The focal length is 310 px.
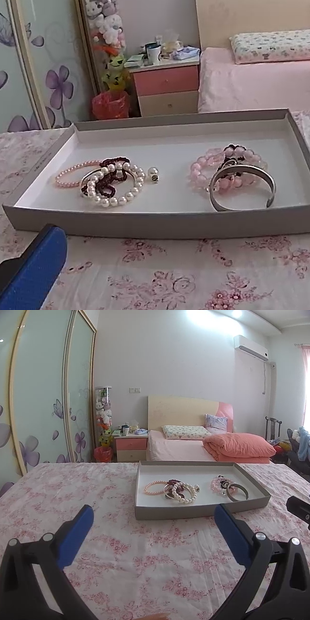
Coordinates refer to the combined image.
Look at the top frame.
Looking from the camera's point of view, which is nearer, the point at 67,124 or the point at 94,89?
the point at 67,124

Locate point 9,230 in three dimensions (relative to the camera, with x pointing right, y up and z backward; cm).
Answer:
(-17.2, -8.9, -33.1)

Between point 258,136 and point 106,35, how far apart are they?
1.925m

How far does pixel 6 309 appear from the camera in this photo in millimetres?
70

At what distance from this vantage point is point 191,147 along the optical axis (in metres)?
0.418

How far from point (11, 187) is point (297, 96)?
1.219 meters

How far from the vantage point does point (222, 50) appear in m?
2.030

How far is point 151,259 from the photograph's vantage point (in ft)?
0.876

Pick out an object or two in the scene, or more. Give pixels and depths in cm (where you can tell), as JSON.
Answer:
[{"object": "silver open bangle", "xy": [244, 194]}, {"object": "shallow grey tray", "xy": [165, 226], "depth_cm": 27.1}]

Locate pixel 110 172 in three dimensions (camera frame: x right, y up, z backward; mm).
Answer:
(-55, -22, -382)

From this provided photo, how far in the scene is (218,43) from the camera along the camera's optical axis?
6.899 feet

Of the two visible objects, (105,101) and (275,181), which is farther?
(105,101)

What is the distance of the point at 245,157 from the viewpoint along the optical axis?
0.366 metres

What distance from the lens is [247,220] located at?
0.822 feet

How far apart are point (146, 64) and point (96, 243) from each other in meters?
1.888

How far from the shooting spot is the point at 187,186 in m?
0.347

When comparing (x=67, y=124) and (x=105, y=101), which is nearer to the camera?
(x=67, y=124)

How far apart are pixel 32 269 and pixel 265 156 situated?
0.330 meters
